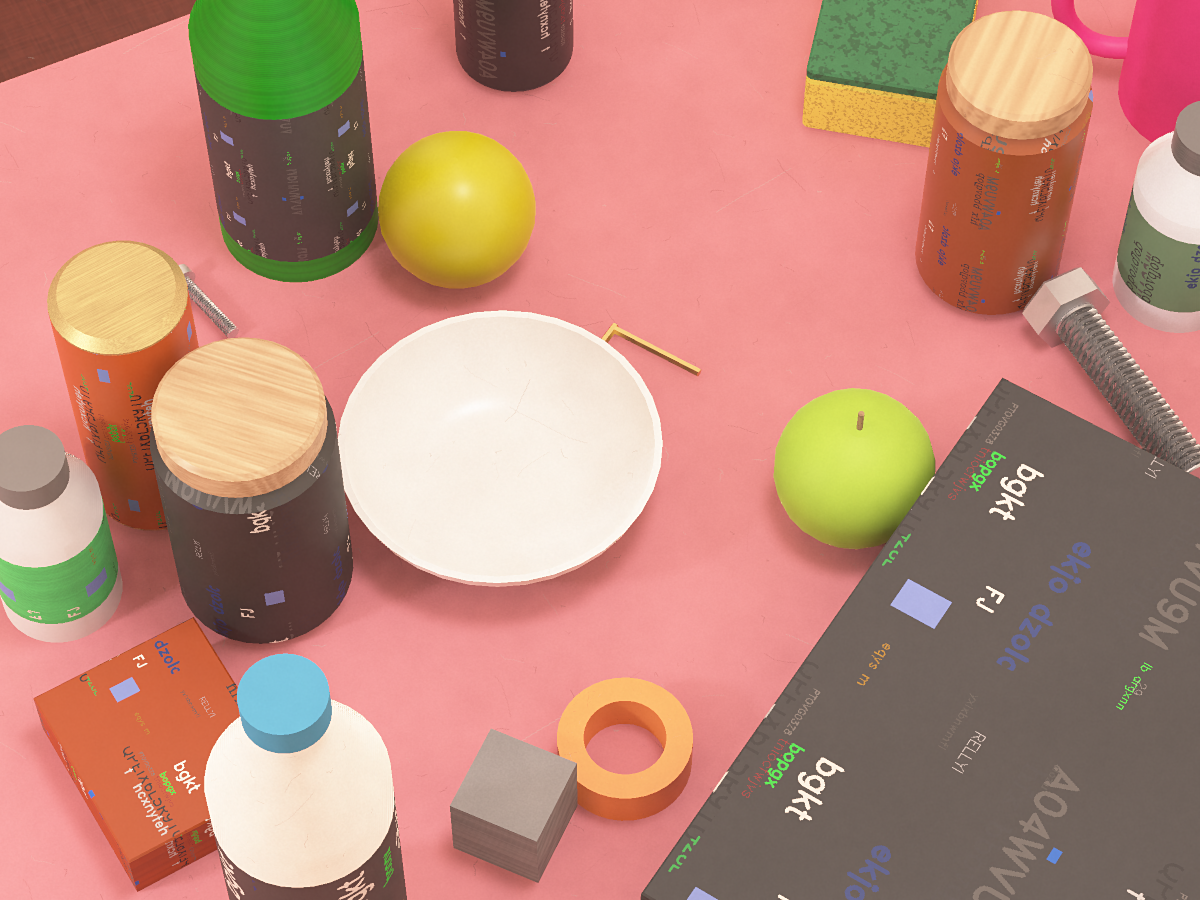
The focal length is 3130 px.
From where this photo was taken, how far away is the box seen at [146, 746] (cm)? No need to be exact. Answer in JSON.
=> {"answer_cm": 120}
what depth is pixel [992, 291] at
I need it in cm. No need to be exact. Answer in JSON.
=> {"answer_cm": 132}
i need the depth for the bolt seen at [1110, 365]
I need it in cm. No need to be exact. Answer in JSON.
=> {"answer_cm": 130}
